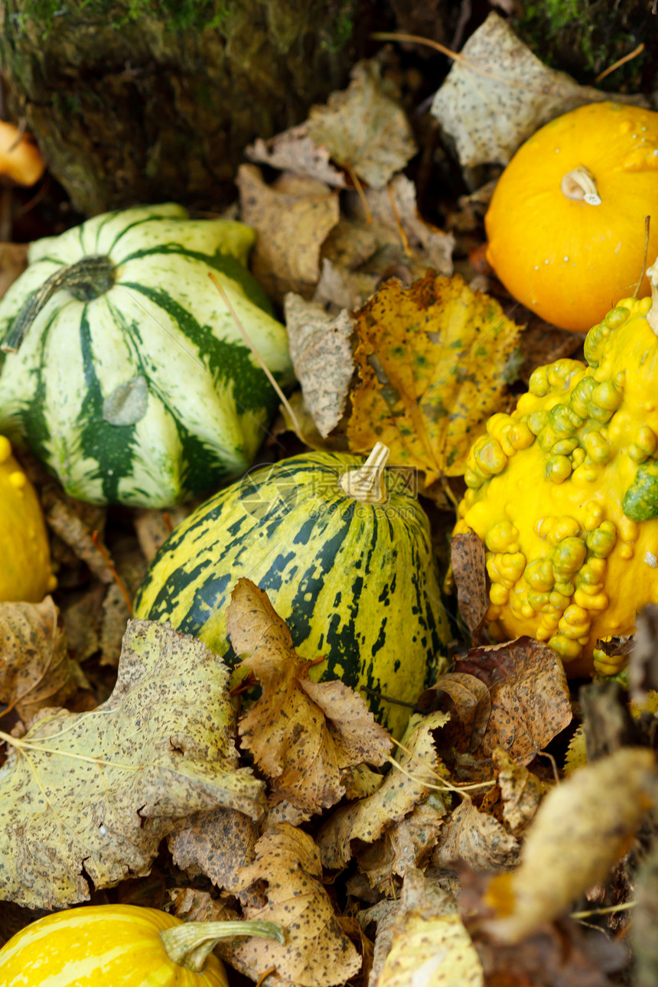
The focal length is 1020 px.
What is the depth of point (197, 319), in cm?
35.2
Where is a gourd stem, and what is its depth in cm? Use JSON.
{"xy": [208, 936], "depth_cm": 26.2}
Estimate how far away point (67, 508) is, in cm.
38.7
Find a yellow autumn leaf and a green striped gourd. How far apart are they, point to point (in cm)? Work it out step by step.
Yellow autumn leaf: pixel (430, 371), depth ≈ 35.9 cm
Green striped gourd: pixel (316, 571), depth ≈ 30.2 cm
Difference in the image plane ≈ 7.7 cm
Depth difference = 35.9 - 30.2 = 5.7 cm
Distance = √(difference in the image plane² + depth difference²) = √(7.7² + 5.7²) = 9.6 cm
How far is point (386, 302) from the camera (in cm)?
34.7
